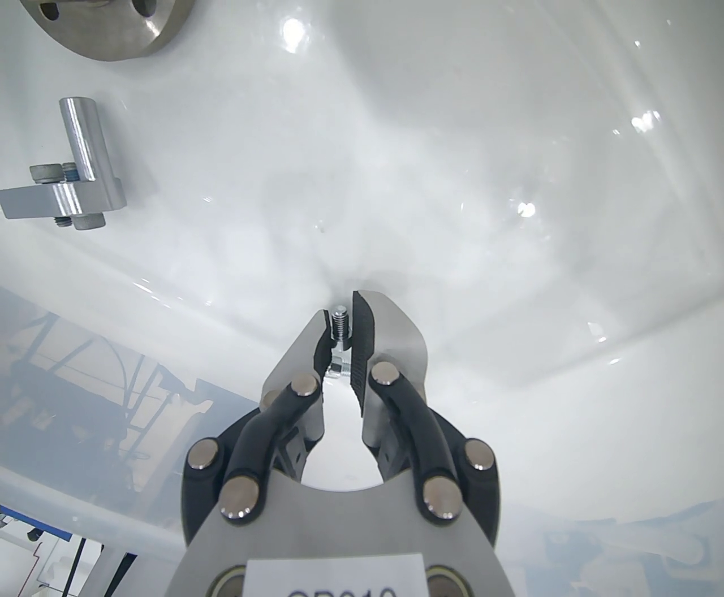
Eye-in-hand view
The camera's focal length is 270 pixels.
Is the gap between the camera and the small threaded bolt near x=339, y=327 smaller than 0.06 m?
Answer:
No
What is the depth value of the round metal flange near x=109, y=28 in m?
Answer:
I'd estimate 0.064 m.
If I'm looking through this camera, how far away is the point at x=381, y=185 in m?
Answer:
The camera is 0.098 m from the point at x=381, y=185.
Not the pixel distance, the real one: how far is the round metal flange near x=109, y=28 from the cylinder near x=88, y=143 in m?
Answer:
It comes to 0.042 m.
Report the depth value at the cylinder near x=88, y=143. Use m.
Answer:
About 0.089 m.
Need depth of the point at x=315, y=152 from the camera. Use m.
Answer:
0.093 m from the camera.
